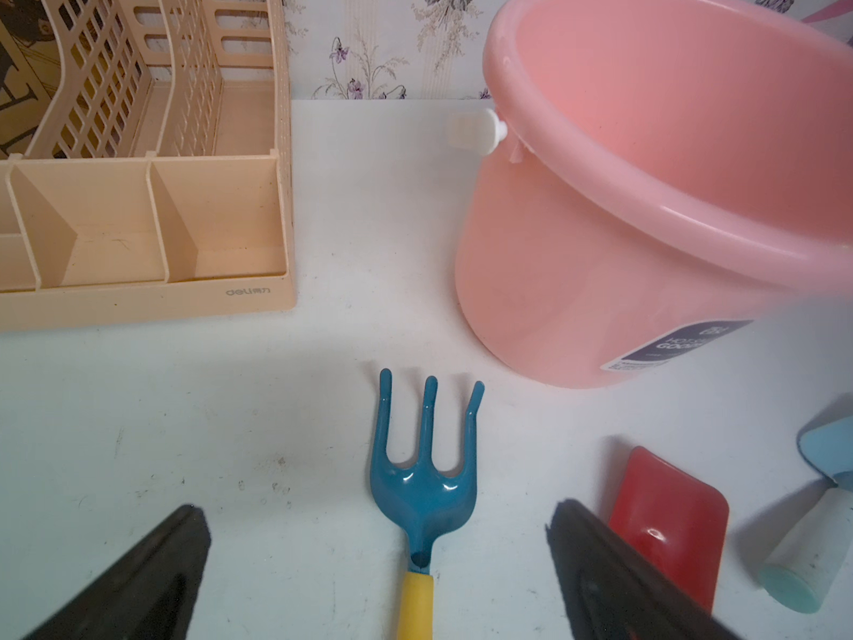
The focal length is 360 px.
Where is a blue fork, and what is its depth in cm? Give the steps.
Pixel: (425, 500)
Endpoints: (376, 503), (473, 510)
Apparent size = √((473 − 376)² + (510 − 503)²) = 97 px
Actual size ≈ 6.2 cm
Distance from the camera = focal length × actual size / apparent size = 360 × 6.2 / 97 = 23.0 cm
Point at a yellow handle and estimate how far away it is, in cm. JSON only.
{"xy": [417, 585], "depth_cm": 20.1}
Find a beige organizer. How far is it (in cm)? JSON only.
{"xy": [135, 221], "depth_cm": 27.2}
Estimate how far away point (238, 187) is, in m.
0.261
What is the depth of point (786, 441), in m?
0.278
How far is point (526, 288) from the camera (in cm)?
21.3
